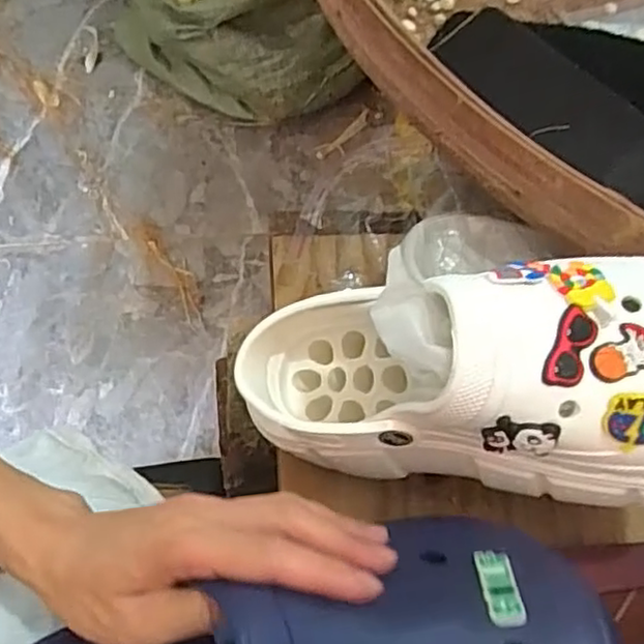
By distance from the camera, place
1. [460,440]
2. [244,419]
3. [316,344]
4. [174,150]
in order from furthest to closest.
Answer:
[174,150]
[244,419]
[316,344]
[460,440]

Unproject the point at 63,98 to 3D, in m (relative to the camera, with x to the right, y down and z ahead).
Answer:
(-0.544, -0.469, 1.422)

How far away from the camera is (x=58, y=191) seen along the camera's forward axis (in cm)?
131.8

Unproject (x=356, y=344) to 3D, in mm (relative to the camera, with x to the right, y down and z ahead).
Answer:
(18, 12, 376)

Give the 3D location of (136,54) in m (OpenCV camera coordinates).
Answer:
(-0.401, -0.575, 1.461)

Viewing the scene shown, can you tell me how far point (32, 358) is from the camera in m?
1.150

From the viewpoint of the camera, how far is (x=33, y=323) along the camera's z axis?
118.5 cm

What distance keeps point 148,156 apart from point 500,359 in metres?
1.248

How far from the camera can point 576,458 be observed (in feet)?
0.956

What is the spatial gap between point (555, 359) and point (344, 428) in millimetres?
99

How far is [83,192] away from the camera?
1323 mm

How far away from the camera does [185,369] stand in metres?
1.142

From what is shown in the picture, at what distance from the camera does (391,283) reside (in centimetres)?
28.6

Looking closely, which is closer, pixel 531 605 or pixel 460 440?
pixel 531 605

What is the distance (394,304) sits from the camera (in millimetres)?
293

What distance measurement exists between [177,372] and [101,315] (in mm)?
182

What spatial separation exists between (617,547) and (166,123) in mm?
1243

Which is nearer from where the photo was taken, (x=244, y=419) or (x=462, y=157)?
(x=462, y=157)

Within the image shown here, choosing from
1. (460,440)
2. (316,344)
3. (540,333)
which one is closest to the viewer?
(540,333)

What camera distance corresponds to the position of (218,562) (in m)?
0.277

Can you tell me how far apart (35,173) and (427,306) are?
1248mm

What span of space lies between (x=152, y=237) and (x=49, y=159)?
301 millimetres
